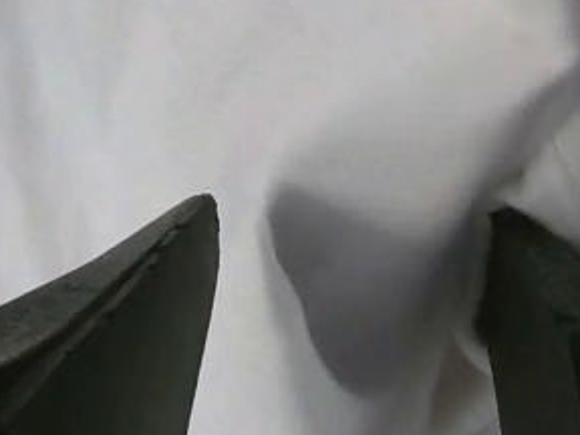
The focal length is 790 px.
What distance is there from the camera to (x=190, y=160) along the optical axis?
0.185m

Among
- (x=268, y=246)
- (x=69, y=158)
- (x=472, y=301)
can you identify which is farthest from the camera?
(x=69, y=158)

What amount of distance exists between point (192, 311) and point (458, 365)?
0.053 metres

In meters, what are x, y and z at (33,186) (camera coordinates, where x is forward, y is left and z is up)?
(0.247, 0.076, 0.010)

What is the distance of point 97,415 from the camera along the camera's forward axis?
0.092 metres

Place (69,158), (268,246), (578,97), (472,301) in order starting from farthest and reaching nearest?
1. (69,158)
2. (268,246)
3. (472,301)
4. (578,97)

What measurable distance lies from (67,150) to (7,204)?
0.043 meters

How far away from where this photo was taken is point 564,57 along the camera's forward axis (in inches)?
4.20

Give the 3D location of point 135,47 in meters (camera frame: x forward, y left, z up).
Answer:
(0.188, 0.036, 0.040)

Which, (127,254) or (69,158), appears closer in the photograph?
(127,254)

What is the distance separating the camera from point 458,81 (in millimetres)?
121

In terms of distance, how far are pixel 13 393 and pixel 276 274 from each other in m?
0.101

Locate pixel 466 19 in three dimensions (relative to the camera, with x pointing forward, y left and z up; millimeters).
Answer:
(117, -27, 30)

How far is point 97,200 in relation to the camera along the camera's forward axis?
223mm

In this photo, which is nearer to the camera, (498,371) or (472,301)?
(498,371)

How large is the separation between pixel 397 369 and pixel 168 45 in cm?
8.6

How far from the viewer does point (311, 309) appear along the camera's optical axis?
0.164 meters

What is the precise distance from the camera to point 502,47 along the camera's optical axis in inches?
4.46

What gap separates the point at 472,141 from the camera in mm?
123

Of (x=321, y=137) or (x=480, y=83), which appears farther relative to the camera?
(x=321, y=137)

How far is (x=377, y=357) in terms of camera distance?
0.496 feet

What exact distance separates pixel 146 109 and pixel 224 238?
3.7 cm
